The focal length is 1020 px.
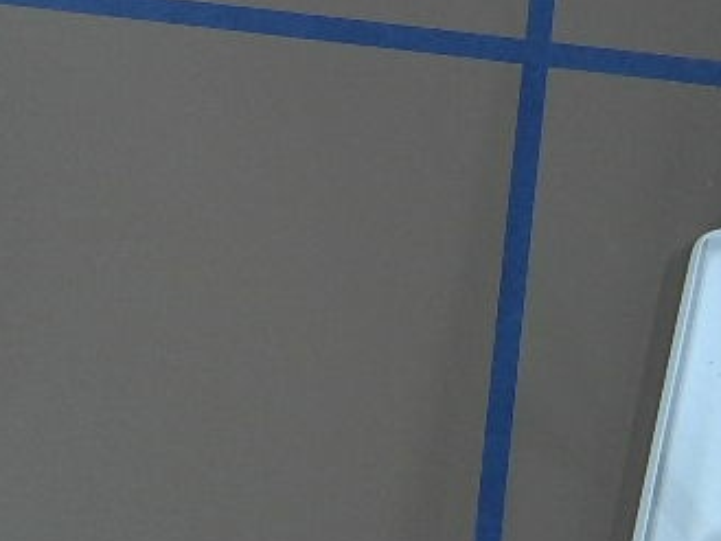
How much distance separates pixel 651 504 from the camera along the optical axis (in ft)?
1.277

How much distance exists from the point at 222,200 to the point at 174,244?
25mm

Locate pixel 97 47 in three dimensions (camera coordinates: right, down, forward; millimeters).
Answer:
(-103, -87, 392)

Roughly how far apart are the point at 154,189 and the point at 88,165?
0.027 m

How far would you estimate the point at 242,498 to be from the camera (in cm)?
38.9

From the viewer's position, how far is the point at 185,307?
0.390m

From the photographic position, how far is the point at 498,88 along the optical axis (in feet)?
1.294

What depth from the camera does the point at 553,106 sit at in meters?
0.394

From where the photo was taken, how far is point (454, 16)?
394mm

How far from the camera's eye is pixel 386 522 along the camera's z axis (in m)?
0.390

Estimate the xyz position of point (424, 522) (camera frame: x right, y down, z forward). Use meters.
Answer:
(0.024, 0.094, 0.390)

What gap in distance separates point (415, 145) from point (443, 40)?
0.141 ft

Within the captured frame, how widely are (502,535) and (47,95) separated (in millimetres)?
242

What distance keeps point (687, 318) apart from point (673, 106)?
0.082m

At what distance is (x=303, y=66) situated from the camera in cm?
39.3

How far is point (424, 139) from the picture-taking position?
0.393 meters

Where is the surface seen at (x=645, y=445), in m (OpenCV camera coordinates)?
(0.108, 0.066, 0.392)

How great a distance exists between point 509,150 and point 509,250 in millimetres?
39
